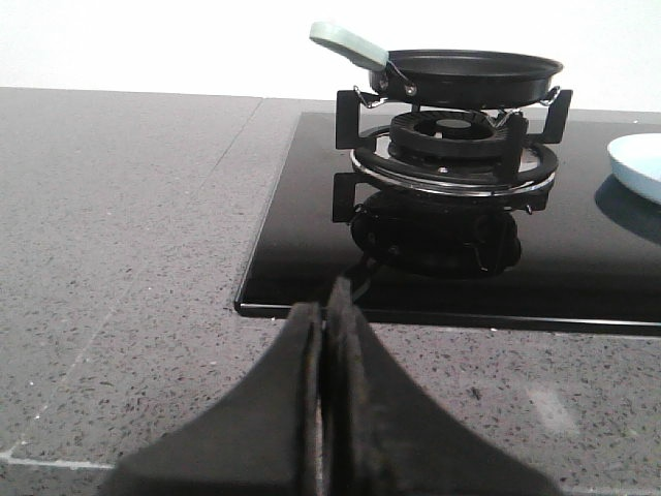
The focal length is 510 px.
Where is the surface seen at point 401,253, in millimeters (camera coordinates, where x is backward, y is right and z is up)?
(-301, 42, -17)

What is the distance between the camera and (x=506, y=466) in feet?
0.19

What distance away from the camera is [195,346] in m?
0.23

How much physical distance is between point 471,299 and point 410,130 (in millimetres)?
195

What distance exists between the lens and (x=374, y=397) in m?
0.08

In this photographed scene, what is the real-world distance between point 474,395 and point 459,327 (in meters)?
0.04

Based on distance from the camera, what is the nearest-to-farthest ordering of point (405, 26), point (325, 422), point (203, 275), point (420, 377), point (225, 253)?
point (325, 422), point (420, 377), point (203, 275), point (225, 253), point (405, 26)

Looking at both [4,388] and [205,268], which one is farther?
[205,268]

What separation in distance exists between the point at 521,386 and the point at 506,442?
0.03 meters

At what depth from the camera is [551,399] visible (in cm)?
20.5

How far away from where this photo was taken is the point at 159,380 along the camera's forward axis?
0.679 feet

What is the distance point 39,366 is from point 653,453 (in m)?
0.24

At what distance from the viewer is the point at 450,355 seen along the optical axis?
226mm

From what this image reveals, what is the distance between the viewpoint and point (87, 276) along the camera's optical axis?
0.906 feet

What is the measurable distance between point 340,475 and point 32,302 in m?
0.23

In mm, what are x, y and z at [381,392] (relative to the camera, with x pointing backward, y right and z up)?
(-78, 8, -26)

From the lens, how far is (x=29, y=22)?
2.192 feet

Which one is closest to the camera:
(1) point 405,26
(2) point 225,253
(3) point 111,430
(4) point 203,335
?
(3) point 111,430

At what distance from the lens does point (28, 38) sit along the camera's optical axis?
677mm

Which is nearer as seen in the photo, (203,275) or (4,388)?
(4,388)

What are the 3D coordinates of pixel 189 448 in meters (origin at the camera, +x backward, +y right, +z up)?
(-0.060, -0.017, -0.026)

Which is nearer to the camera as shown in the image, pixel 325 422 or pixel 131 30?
pixel 325 422

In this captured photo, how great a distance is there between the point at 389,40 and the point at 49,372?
0.59 metres
